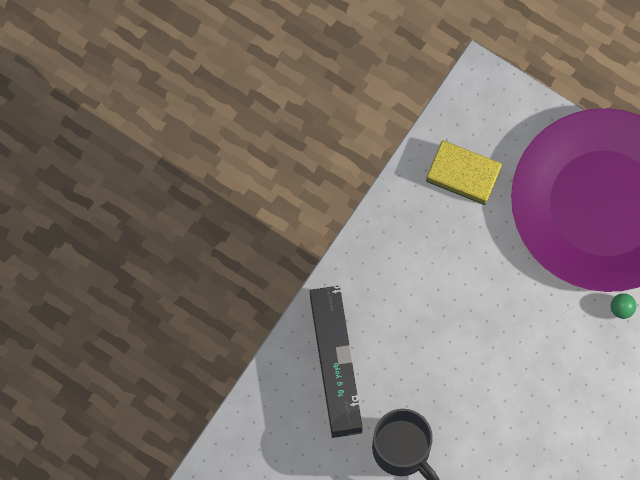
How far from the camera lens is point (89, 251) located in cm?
399.1

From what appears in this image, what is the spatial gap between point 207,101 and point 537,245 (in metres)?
0.946

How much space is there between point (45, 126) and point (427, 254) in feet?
3.243

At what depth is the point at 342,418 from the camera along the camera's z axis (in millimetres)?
3199

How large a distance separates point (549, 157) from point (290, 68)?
2.794 feet

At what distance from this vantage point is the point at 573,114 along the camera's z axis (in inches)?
131.09

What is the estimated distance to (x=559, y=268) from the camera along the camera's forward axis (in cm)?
327.9

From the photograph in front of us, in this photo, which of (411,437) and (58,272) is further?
(58,272)

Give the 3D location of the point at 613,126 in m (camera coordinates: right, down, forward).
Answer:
(0.412, -0.159, 3.334)

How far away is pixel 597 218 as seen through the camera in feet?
10.869

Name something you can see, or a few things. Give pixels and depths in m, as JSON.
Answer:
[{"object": "ball", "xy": [623, 306], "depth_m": 3.250}, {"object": "box", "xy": [336, 361], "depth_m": 3.218}]

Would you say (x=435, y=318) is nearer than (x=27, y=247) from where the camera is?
Yes

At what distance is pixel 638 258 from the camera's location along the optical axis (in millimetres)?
3294

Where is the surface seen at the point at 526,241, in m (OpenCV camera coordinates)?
(0.286, 0.002, 3.284)

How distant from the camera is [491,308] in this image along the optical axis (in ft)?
10.777

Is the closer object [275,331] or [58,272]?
[275,331]

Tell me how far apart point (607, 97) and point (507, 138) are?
0.755 m

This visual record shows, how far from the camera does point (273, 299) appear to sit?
3970mm
